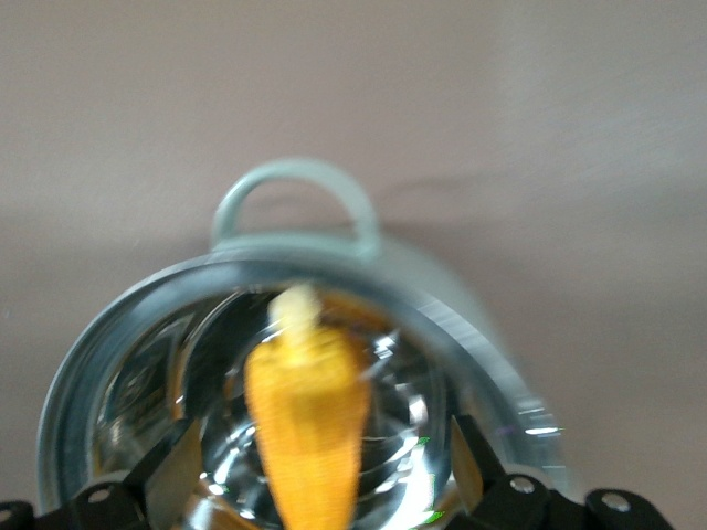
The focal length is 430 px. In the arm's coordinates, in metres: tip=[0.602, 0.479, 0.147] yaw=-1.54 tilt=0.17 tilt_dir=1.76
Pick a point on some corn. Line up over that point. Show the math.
Corn: pixel (307, 394)
Where the gripper would land: (339, 397)
Error right in the picture ≈ -0.013 m
Error up in the picture ≈ 0.002 m
Picture right, in the arm's axes = (cos(yaw), sin(yaw)) = (cos(-1.54), sin(-1.54)) = (0.031, -1.000)
Picture up, in the arm's axes = (-sin(yaw), cos(yaw)) = (1.000, 0.031)
Move = error right × picture right + error up × picture up = -0.013 × (0.031, -1.000) + 0.002 × (1.000, 0.031) = (0.002, 0.013) m
Target = tip + move = (0.602, 0.479) + (0.002, 0.013) = (0.604, 0.492) m
Distance to move = √(0.002² + 0.013²) = 0.013 m
Lined up before moving (within 0.02 m)? 0.013 < 0.02, so yes
